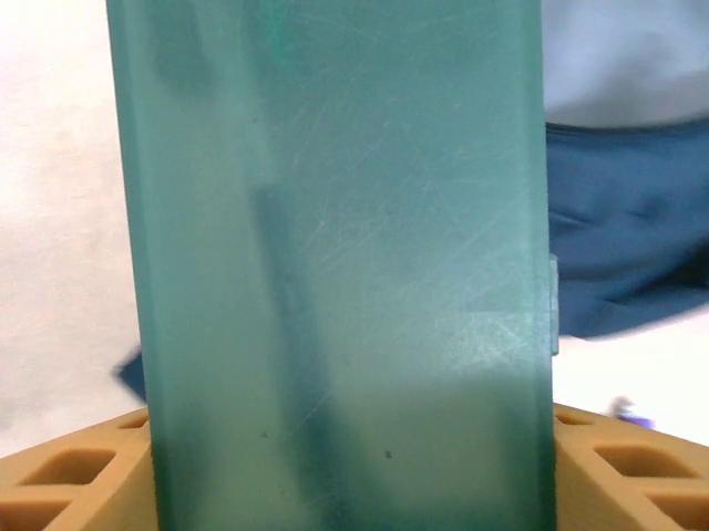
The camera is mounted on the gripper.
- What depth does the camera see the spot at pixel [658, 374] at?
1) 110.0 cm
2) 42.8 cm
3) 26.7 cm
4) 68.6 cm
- 3
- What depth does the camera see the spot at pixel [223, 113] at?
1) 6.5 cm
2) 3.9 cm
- 1
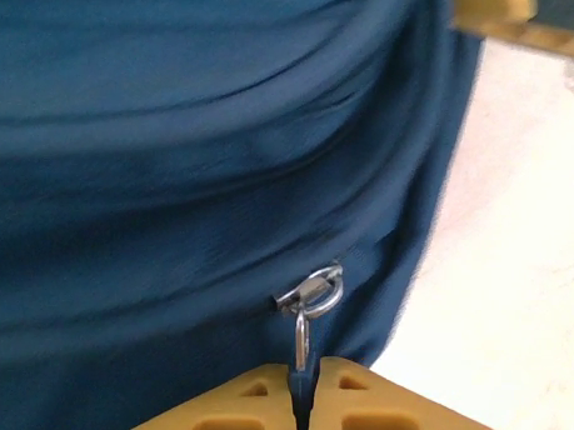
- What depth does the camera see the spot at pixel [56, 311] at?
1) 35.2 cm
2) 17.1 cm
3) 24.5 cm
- 2
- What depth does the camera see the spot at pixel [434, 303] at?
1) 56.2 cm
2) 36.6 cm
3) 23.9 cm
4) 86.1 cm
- 3
